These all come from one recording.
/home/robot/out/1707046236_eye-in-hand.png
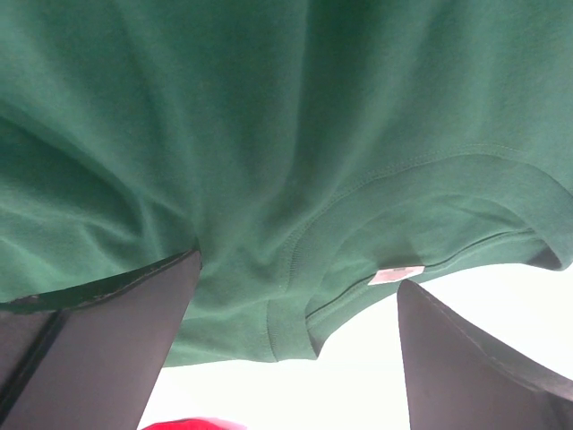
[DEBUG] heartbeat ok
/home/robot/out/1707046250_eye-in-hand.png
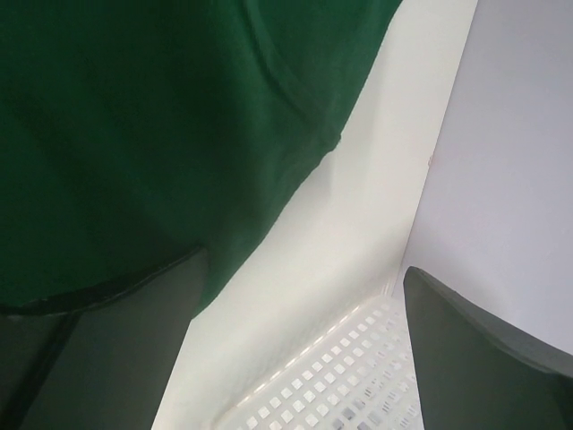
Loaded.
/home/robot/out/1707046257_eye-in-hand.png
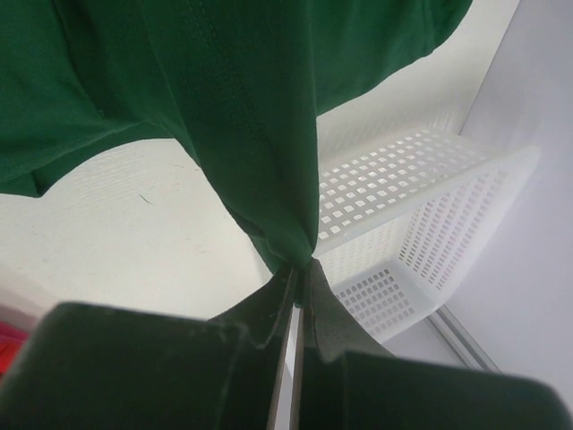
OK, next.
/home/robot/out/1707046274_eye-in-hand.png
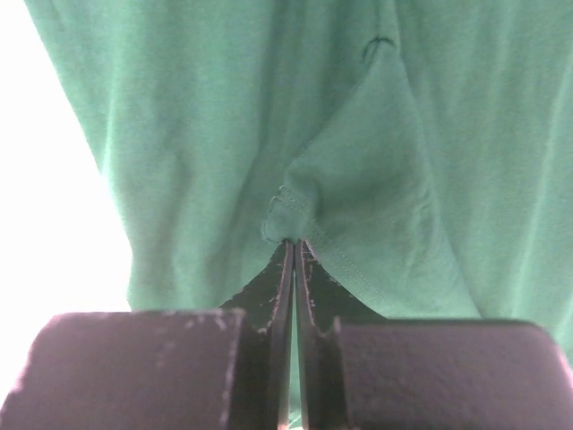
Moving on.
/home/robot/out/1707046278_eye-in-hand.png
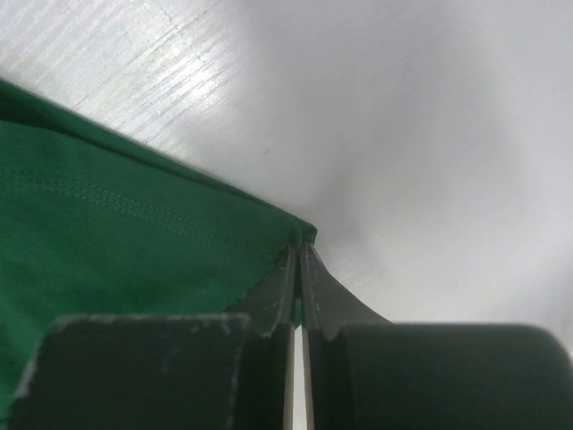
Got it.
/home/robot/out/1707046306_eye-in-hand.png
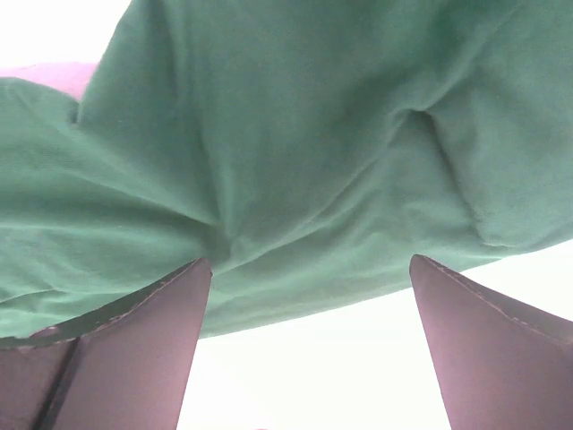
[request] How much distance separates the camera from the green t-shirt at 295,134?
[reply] About 14.5 centimetres.
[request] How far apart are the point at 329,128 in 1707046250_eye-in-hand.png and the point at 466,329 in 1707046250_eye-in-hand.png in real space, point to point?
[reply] About 9.9 centimetres.
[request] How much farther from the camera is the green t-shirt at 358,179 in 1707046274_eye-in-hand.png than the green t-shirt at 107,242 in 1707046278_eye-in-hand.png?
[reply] 2.6 centimetres.
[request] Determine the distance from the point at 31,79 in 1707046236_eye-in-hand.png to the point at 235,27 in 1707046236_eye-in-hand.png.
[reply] About 5.9 centimetres.
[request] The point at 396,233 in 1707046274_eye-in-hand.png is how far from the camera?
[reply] About 16.4 centimetres.
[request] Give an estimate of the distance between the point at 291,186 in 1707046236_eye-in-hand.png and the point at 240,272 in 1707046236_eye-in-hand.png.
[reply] About 6.1 centimetres.
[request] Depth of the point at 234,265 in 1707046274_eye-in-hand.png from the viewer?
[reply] About 16.5 centimetres.
